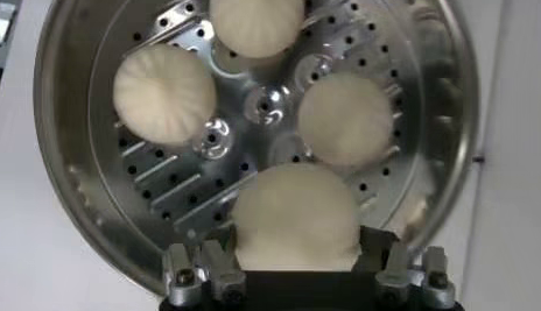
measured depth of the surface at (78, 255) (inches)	17
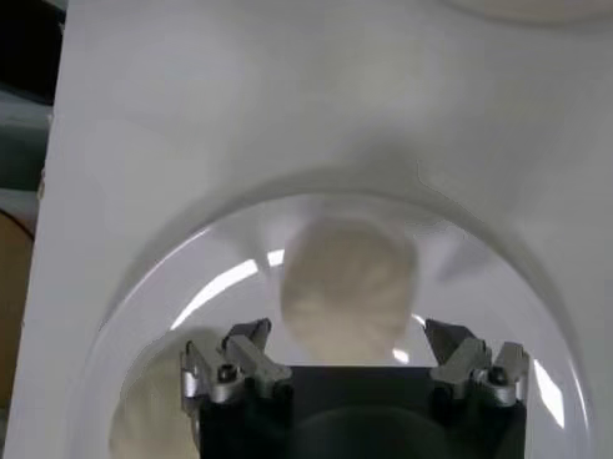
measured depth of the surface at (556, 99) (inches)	10
